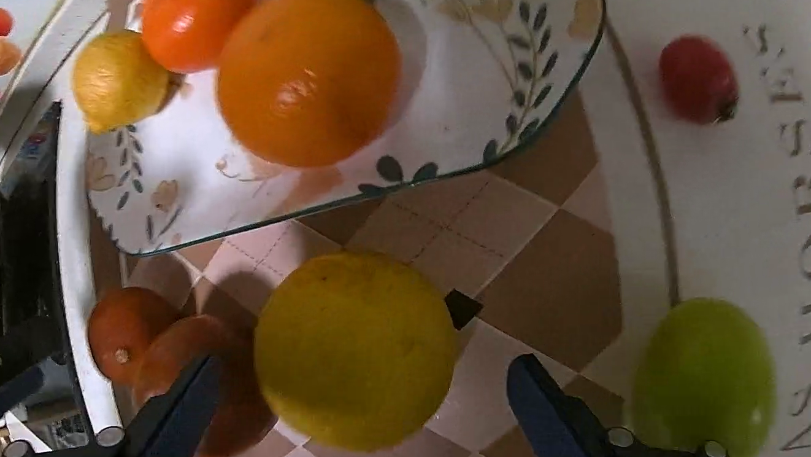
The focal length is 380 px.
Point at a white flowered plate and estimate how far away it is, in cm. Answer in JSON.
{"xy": [525, 50], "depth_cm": 10.7}
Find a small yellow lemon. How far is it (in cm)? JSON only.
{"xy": [120, 80], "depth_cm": 14.1}
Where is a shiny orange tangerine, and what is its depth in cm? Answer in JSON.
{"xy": [195, 10], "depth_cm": 12.0}
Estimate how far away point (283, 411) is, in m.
0.098
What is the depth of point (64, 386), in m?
0.273
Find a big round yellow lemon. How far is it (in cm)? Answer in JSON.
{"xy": [356, 350], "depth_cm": 8.9}
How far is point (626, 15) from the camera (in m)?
0.100
